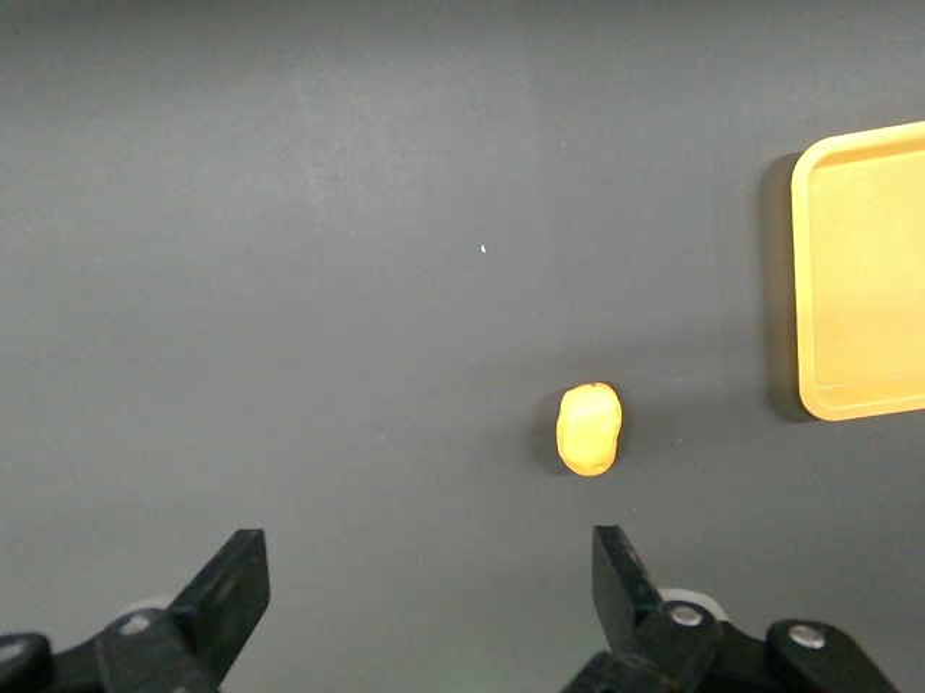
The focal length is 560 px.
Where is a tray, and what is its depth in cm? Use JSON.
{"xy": [805, 289], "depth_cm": 51.6}
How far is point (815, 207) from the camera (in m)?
0.516
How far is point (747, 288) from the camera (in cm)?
54.1
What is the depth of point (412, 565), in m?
0.625
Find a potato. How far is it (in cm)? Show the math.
Pixel: (591, 428)
Edges: (588, 384), (588, 477)
Size in the image = 477 - 384 = 93 px
True size ≈ 9.0 cm
Depth = focal length · true size / size in the image = 560 · 9.0 / 93 = 54.2 cm
